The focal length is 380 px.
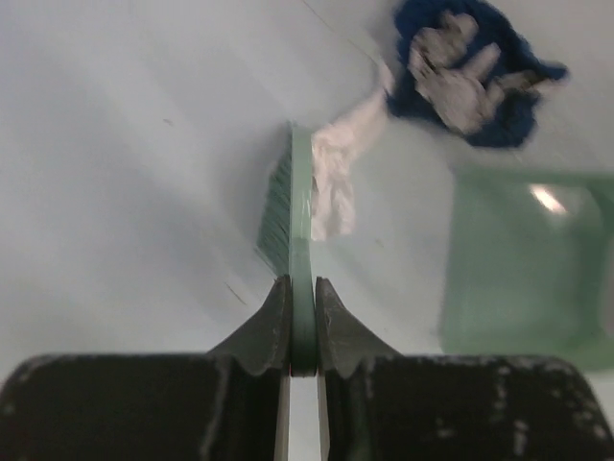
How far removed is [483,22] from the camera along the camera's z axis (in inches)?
9.82

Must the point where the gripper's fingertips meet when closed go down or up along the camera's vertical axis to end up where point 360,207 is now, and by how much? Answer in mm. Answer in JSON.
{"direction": "up", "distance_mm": 37}

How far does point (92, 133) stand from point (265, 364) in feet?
0.971

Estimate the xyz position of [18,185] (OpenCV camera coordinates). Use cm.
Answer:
(-24.2, -4.0, 30.8)

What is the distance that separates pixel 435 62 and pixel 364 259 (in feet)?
0.494

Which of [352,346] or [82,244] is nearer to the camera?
[352,346]

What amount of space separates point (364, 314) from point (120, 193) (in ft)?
0.716

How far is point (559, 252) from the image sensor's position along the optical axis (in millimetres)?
276

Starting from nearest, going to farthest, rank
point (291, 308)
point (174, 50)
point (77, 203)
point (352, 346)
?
point (352, 346) → point (291, 308) → point (174, 50) → point (77, 203)

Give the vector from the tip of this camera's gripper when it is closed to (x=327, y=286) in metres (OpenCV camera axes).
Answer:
(0.008, 0.001, -0.017)

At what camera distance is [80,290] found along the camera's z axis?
0.317 metres

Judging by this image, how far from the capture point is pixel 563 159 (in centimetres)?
26.6

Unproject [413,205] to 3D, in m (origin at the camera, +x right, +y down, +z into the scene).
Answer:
(0.077, -0.021, 0.281)

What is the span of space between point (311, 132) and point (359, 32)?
7.7 cm

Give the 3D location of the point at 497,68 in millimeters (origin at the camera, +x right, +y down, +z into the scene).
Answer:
(126, -111, 250)

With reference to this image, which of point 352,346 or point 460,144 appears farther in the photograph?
point 460,144

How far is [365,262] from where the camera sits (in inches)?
11.45

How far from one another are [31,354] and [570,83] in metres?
0.485

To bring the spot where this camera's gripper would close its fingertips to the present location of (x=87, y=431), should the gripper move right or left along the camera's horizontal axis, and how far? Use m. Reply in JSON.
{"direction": "left", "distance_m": 0.017}

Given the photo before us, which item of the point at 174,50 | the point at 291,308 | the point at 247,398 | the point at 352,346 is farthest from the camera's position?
the point at 174,50

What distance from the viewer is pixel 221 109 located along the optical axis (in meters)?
0.283

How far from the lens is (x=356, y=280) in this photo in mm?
294

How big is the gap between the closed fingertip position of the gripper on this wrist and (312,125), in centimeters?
16.3

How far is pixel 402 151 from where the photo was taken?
27.6cm

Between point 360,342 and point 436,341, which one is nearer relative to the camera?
point 360,342

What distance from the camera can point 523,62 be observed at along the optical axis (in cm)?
24.8

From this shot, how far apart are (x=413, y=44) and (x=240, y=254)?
20.0 centimetres
